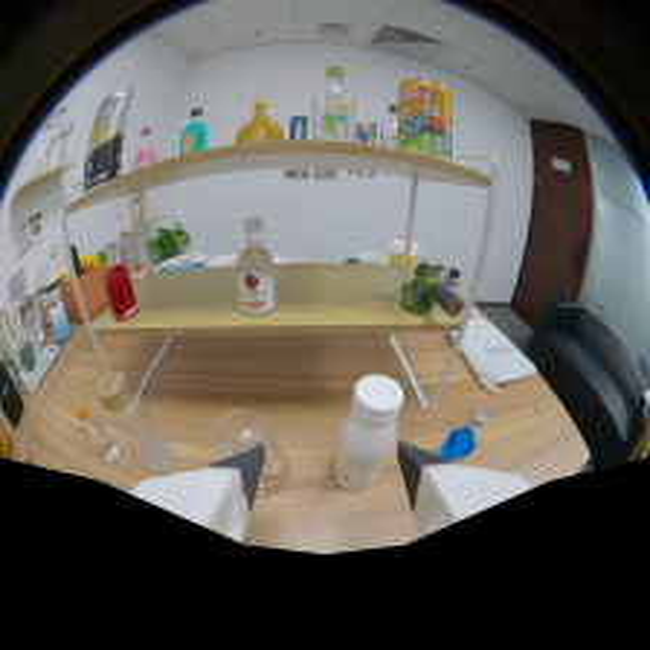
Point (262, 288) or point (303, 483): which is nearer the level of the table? point (303, 483)
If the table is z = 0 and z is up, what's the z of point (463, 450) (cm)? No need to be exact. 5
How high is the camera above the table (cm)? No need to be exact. 29
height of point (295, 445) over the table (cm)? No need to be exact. 0
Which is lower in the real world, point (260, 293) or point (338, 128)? point (260, 293)
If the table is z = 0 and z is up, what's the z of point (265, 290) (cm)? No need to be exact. 19
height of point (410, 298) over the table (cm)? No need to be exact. 18
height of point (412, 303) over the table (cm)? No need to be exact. 17
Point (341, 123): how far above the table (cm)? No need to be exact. 35
